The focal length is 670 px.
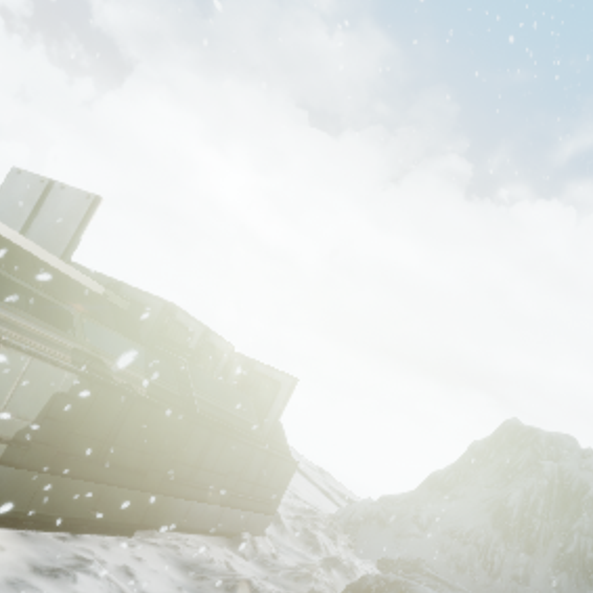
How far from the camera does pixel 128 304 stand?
17067 millimetres

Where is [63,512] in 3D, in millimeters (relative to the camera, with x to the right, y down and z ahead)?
(-4277, 4063, 12502)

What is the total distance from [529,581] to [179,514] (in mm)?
21812

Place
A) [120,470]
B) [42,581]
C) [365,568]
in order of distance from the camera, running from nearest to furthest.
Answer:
[42,581] → [120,470] → [365,568]

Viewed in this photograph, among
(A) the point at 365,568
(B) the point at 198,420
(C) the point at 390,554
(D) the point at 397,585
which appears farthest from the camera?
(C) the point at 390,554

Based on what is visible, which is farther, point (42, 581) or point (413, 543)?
point (413, 543)

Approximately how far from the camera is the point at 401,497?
39216 mm

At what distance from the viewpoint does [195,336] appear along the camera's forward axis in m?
17.9

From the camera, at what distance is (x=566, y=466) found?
35.5 m

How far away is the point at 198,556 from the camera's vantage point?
1587 centimetres

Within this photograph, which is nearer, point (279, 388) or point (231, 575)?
point (231, 575)

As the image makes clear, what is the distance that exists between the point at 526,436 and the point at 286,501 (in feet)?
49.9

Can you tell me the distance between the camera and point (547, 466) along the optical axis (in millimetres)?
34890

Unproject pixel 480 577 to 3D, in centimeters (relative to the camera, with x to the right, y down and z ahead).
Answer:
(884, 1351, 3090)

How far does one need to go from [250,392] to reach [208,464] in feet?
13.8

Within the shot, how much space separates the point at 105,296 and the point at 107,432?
14.1 ft

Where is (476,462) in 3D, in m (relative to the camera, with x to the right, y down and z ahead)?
(10.77, 9.99, 38.83)

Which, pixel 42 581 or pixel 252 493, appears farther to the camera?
pixel 252 493

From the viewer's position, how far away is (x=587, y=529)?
3245 cm

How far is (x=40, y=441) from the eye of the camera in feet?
37.6

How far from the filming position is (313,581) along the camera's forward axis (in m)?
18.2

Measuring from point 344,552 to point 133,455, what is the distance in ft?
64.9

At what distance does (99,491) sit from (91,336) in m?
3.07
